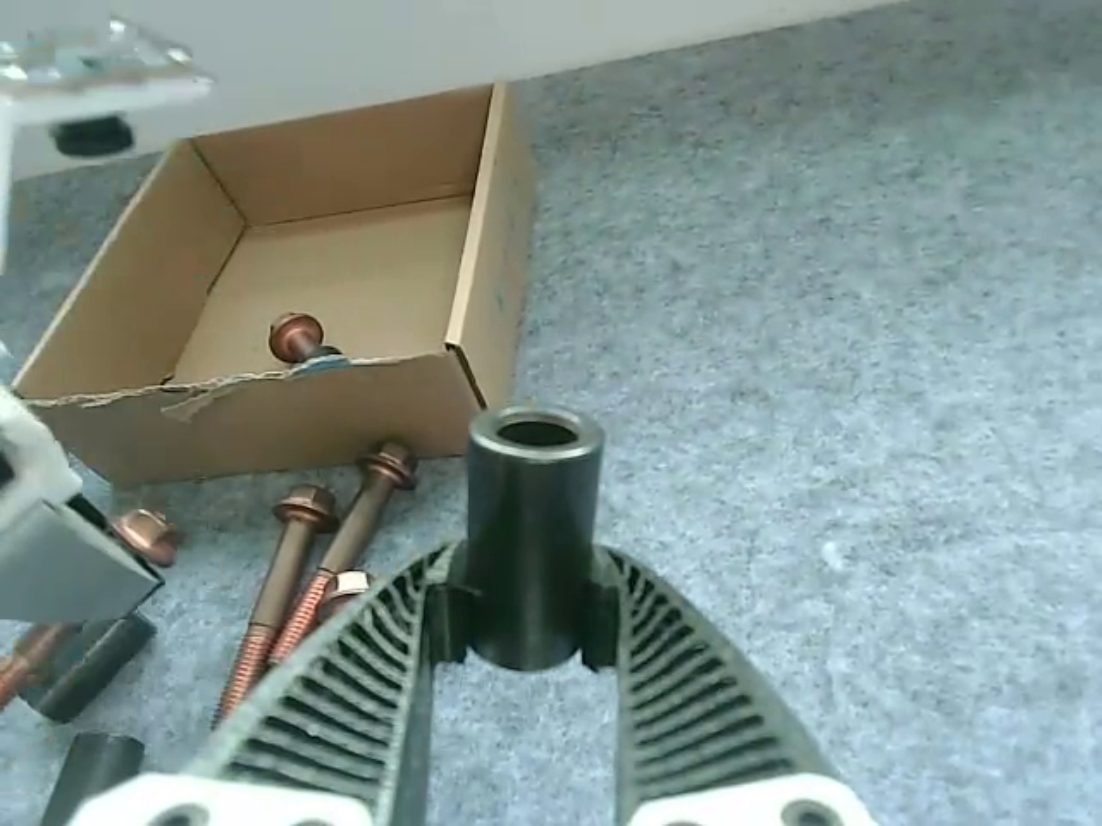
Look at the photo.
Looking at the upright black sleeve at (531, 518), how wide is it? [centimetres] About 1.7 centimetres, judging by the image.
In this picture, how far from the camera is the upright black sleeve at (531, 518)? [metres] That's 0.100 metres.
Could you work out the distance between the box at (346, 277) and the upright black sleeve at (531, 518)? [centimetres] roughly 26.2 centimetres
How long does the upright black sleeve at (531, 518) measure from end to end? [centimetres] Probably 3.8 centimetres.
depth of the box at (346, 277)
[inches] The depth is 13.2 inches.
